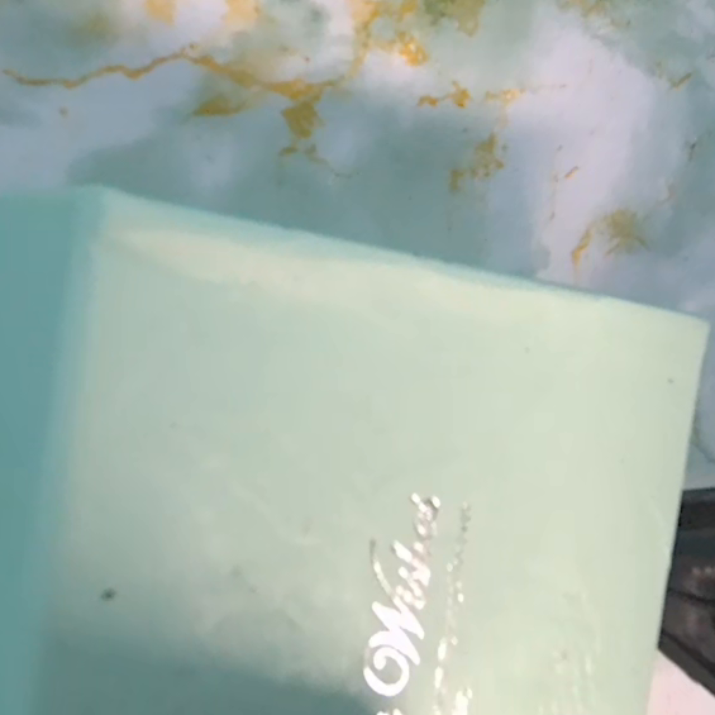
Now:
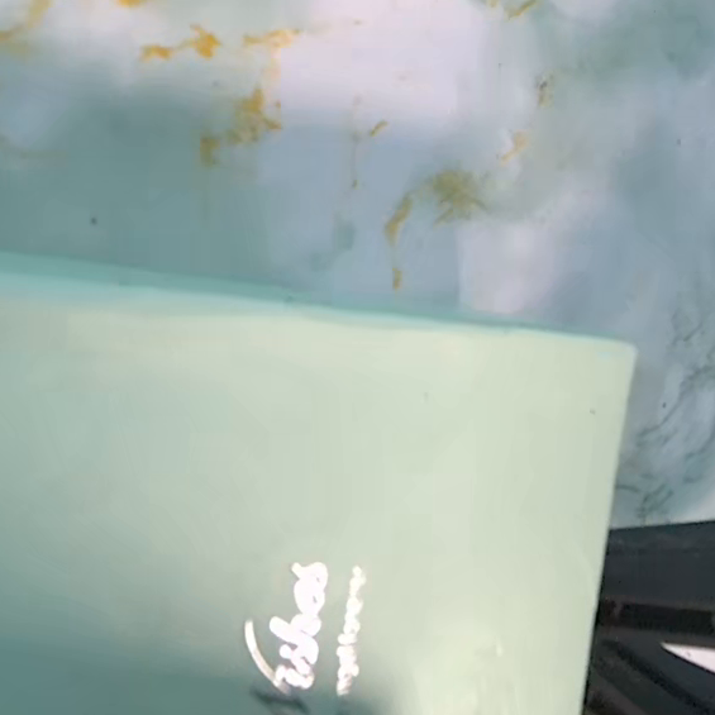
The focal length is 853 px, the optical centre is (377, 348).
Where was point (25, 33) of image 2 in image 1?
[346, 82]
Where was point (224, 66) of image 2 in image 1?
[471, 115]
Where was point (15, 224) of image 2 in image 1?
[326, 227]
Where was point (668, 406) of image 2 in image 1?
out of view
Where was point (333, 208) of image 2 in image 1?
[537, 234]
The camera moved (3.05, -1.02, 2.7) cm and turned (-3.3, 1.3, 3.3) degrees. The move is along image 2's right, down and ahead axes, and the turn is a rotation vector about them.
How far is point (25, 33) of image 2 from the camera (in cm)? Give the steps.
Same point in image 1: (346, 82)
Lens distortion: small, but non-square pixels can throw off triangulation
Depth: about 9.8 cm
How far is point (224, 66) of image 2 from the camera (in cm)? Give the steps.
Same point in image 1: (471, 115)
Lens distortion: small, but non-square pixels can throw off triangulation
Depth: about 11.4 cm
